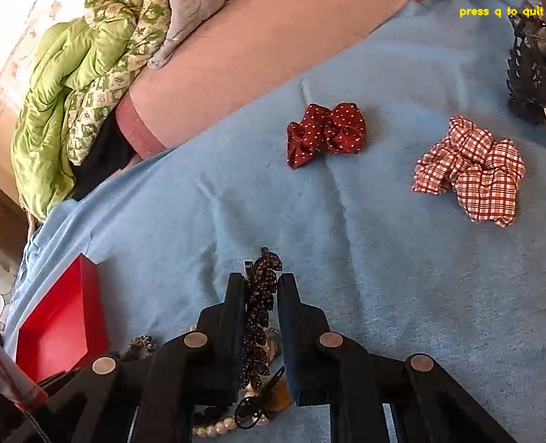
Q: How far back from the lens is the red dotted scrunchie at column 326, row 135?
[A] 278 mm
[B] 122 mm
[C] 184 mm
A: A
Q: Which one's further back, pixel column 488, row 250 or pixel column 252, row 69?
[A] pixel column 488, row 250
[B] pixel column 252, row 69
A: B
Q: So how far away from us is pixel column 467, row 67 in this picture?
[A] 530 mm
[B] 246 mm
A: B
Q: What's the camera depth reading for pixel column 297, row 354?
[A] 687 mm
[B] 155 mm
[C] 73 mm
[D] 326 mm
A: C
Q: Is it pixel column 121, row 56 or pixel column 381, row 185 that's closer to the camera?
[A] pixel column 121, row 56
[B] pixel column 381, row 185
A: B
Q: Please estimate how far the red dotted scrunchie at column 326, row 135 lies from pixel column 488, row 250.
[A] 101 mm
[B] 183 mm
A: B
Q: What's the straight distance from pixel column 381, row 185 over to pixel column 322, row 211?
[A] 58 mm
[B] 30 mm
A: A
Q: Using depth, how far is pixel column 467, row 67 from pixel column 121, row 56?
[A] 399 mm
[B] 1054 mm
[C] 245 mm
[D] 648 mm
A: D
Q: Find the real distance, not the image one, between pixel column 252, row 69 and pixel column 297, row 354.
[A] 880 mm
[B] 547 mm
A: B
